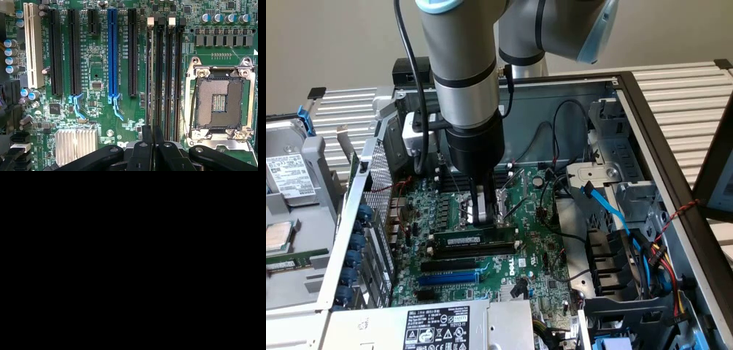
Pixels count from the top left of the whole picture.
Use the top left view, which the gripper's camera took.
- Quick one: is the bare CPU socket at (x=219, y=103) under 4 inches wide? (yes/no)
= yes
